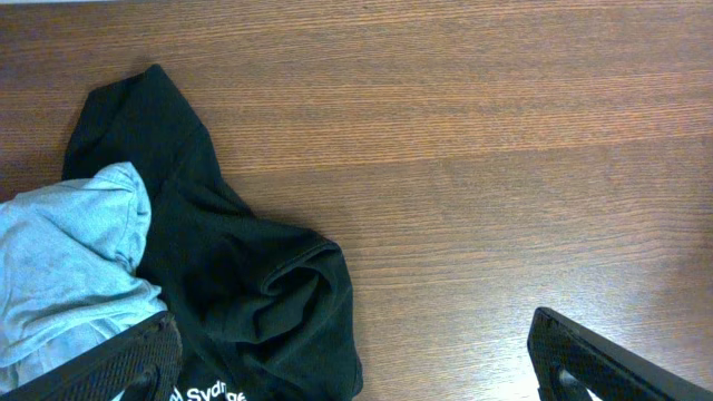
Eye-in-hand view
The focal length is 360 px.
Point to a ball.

not visible

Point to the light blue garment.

column 67, row 267

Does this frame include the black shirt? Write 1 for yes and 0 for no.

1

